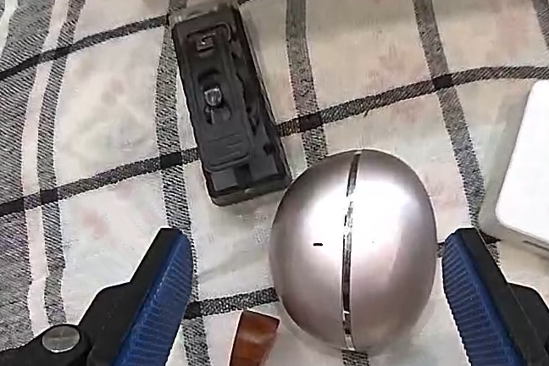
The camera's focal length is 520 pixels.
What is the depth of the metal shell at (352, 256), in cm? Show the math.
Real size ≈ 6.2 cm
Opposite edges: (335, 349), (372, 148)
Apparent size = sqrt((372 - 335)^2 + (349 - 148)^2) = 204 px
Distance from the camera = focal length * real size / apparent size = 520 * 6.2 / 204 = 15.8 cm
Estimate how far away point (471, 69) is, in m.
0.194
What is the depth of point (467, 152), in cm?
18.3
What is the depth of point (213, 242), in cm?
17.3
